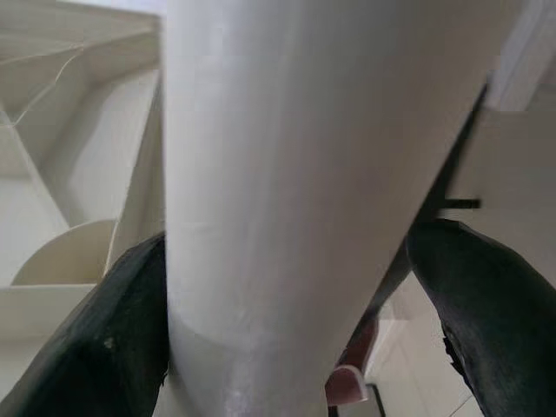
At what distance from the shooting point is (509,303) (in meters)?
0.065

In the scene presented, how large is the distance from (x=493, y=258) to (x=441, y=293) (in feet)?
0.046

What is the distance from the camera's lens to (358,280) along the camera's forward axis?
0.211 ft

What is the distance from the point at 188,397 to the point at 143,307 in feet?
0.077

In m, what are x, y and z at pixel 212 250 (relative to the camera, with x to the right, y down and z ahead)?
(-0.011, 0.008, 0.058)

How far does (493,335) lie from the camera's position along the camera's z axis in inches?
2.58

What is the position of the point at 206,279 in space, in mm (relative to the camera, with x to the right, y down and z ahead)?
(-12, 13, 60)

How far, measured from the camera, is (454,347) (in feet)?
0.251

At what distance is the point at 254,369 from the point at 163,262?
0.028m

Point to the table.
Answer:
(77,175)

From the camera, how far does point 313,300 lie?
0.201ft

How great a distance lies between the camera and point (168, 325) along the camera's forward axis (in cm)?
7.4

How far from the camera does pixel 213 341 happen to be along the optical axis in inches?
2.59

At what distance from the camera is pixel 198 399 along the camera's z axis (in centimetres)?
7.3
